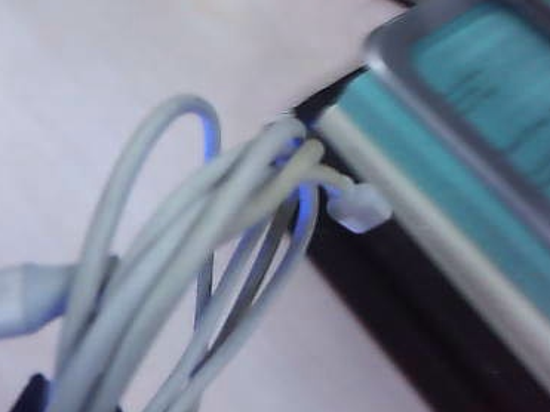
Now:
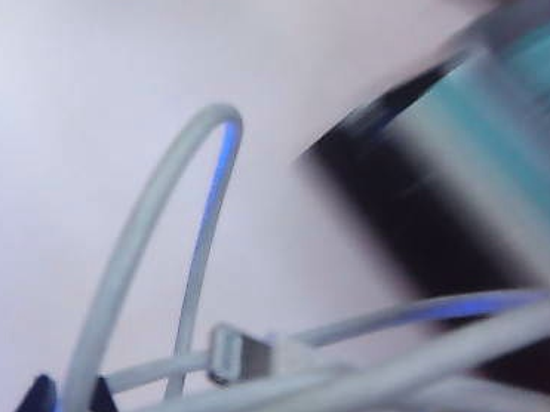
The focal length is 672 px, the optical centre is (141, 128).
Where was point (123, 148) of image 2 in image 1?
[62, 163]
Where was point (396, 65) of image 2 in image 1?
[318, 74]
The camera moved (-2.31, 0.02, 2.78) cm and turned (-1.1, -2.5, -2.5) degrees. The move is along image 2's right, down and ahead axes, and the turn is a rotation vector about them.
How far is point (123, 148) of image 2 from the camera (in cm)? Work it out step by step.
In image 1: (62, 163)
Lens distortion: small
With the camera's turn undone = (62, 163) rotated by (1.1, 2.5, 2.5) degrees = (90, 147)
Shift in x = 90 - 123 = -33 px
Pixels from centre = 90 - 141 = -51 px
Depth = (focal length * move right - pixels from centre * move ahead) / shift = (672 * (-2.31) - (-51) * 2.78) / (-33) = (-1552.32 - (-141.78)) / (-33) = -1410.54 / (-33) = 42.7 cm
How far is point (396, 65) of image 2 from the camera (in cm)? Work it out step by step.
In image 1: (318, 74)
Lens distortion: small
With the camera's turn undone = (318, 74) rotated by (1.1, 2.5, 2.5) degrees = (353, 69)
Shift in x = 353 - 396 = -43 px
Pixels from centre = 353 - 141 = 212 px
Depth = (focal length * move right - pixels from centre * move ahead) / shift = (672 * (-2.31) - 212 * 2.78) / (-43) = (-1552.32 - 589.36) / (-43) = -2141.68 / (-43) = 49.8 cm
